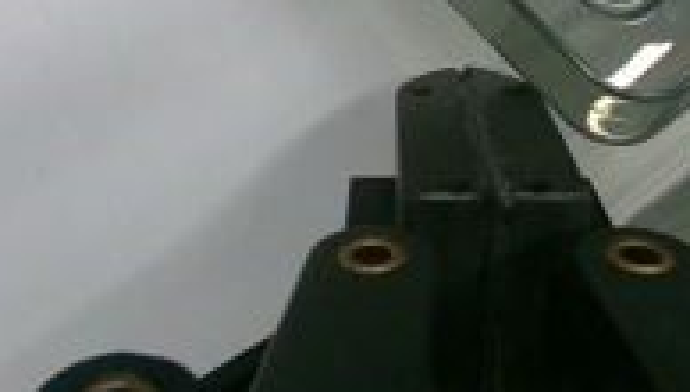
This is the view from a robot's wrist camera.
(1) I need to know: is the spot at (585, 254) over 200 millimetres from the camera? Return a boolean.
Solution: False
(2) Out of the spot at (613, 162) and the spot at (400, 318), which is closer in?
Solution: The spot at (400, 318), it seems.
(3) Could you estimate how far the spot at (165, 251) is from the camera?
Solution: 108 millimetres or so.
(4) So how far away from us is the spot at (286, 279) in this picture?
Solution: The camera is 107 millimetres from the spot at (286, 279).
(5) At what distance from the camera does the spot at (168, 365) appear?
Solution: Its depth is about 67 millimetres.
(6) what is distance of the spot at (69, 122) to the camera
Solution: It's 112 millimetres away.
